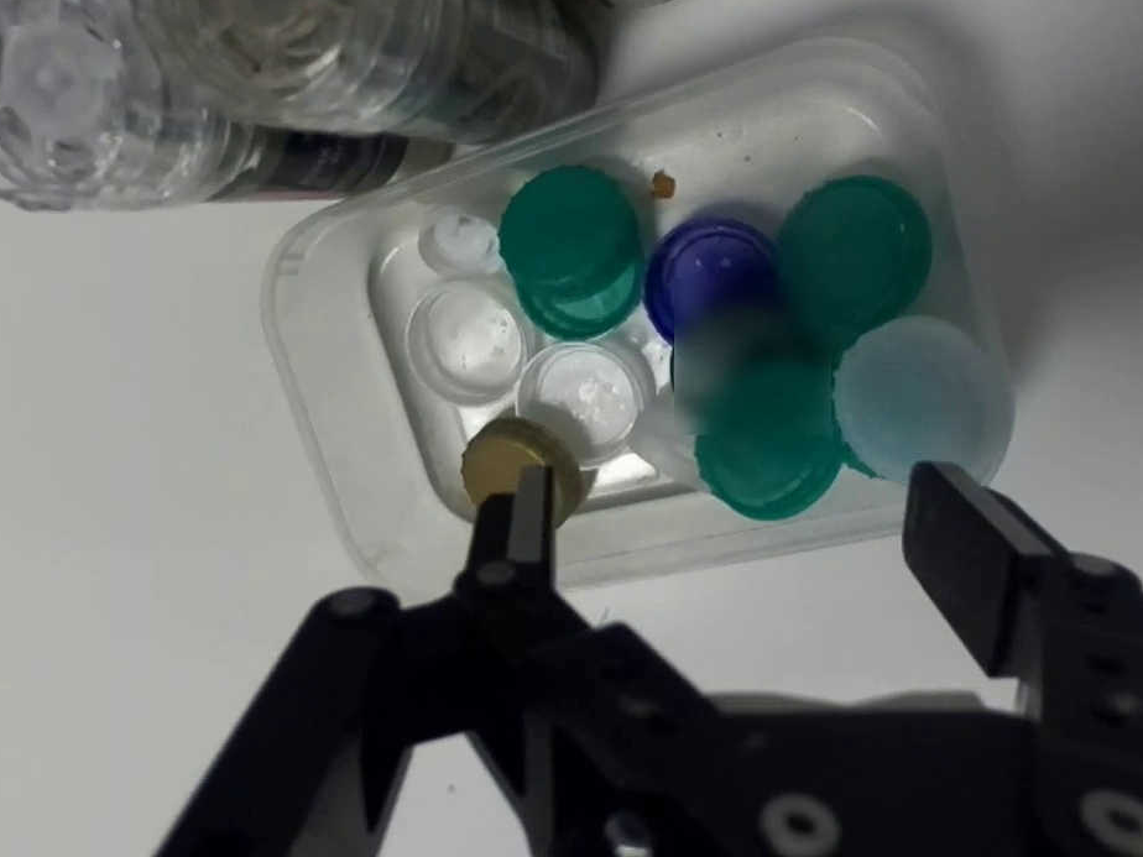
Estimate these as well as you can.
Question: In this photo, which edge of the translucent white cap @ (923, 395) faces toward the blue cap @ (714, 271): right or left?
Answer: left

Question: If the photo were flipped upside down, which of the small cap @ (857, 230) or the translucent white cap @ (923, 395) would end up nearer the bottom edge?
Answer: the small cap

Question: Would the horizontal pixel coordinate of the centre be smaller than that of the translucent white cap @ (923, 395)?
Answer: yes

